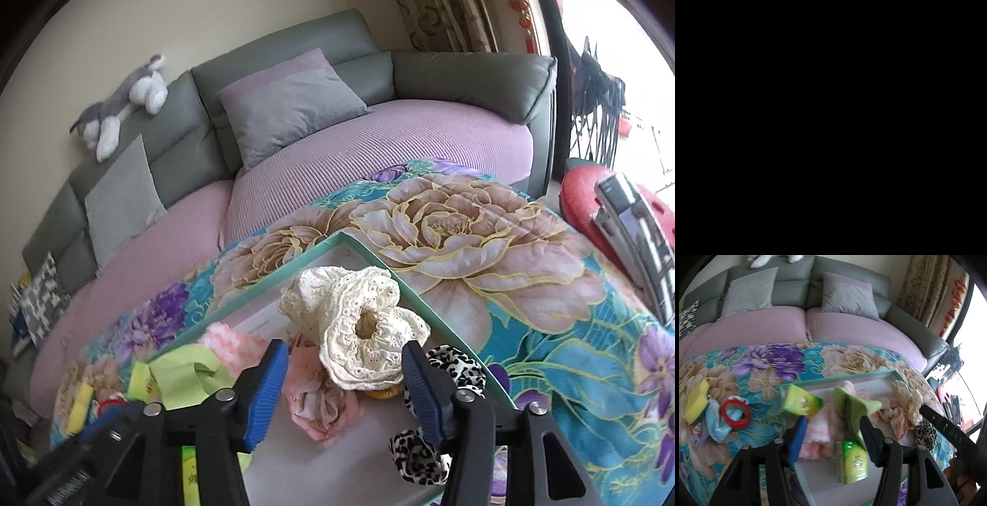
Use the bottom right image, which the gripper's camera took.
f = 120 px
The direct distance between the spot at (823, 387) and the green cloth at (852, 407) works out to 9.7 cm.
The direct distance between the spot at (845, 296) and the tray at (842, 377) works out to 65.4 cm.
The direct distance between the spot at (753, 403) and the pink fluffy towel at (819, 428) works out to 15.1 cm.
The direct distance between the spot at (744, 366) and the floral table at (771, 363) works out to 7.9 cm.
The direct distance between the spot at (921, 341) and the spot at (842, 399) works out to 87.8 cm.
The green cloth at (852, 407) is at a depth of 15.4 cm.
